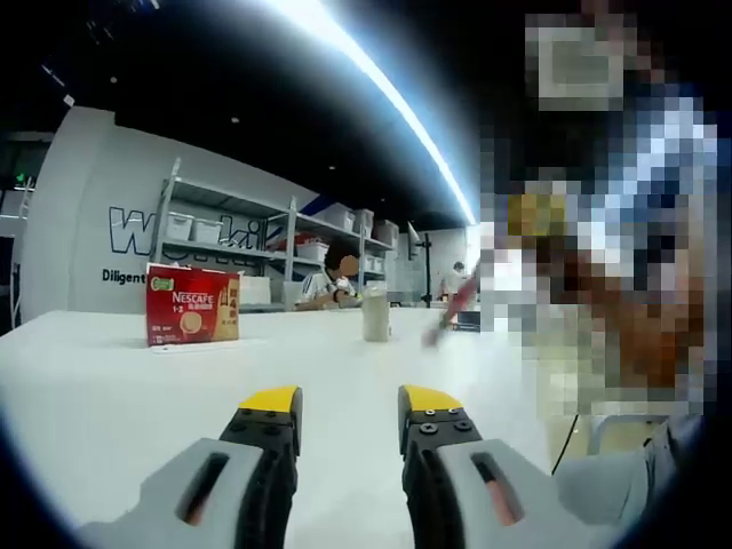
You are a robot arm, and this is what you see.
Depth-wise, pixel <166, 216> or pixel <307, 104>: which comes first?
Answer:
pixel <166, 216>
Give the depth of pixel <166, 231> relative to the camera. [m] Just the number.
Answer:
1.58
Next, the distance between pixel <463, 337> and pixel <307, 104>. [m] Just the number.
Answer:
2.47
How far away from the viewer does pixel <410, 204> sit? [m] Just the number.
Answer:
4.66
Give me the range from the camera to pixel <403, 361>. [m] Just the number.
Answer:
0.45
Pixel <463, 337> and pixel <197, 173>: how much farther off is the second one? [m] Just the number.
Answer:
1.54
